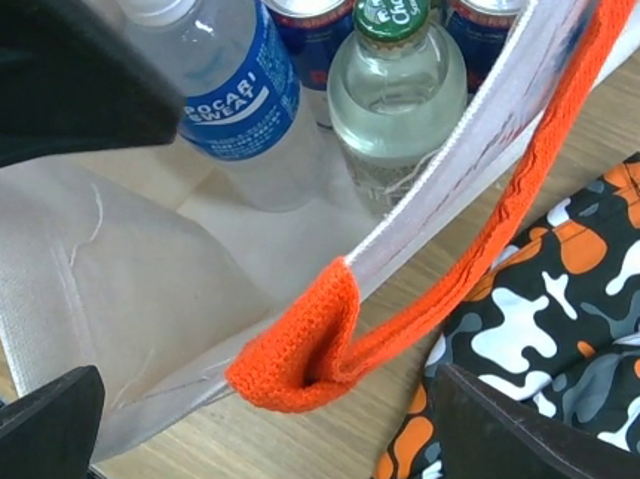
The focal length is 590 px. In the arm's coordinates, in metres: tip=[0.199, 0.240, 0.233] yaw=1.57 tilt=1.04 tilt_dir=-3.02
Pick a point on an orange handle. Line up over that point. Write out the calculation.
Orange handle: at (299, 352)
Spot straight below the gripper: (263, 379)
Offset right in the image ~ 0.013 m
Offset up in the image ~ 0.006 m
Image right, in the arm's axes = (cos(yaw), sin(yaw)) = (cos(1.57), sin(1.57)) = (0.001, 1.000)
Image up, in the arm's axes = (-sin(yaw), cos(yaw)) = (-1.000, 0.001)
Move = offset right * image right + offset up * image up = 0.013 * (0.001, 1.000) + 0.006 * (-1.000, 0.001) = (-0.006, 0.013) m
New position = tip + move = (0.199, 0.240) + (-0.006, 0.013) = (0.193, 0.253) m
Distance to move = sqrt((-0.006)**2 + 0.013**2) = 0.014 m
Lined up before the move (within 0.02 m)? 0.014 < 0.02, so yes
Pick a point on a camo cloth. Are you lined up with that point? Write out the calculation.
Camo cloth: at (582, 329)
Spot straight below the gripper: (263, 379)
Offset right in the image ~ 0.130 m
Offset up in the image ~ 0.030 m
Image right, in the arm's axes = (cos(yaw), sin(yaw)) = (cos(1.57), sin(1.57)) = (0.001, 1.000)
Image up, in the arm's axes = (-sin(yaw), cos(yaw)) = (-1.000, 0.001)
Move = offset right * image right + offset up * image up = 0.130 * (0.001, 1.000) + 0.030 * (-1.000, 0.001) = (-0.030, 0.130) m
New position = tip + move = (0.199, 0.240) + (-0.030, 0.130) = (0.169, 0.370) m
Distance to move = sqrt((-0.030)**2 + 0.130**2) = 0.133 m
Lined up (within 0.02 m)? 0.133 >= 0.02, so no
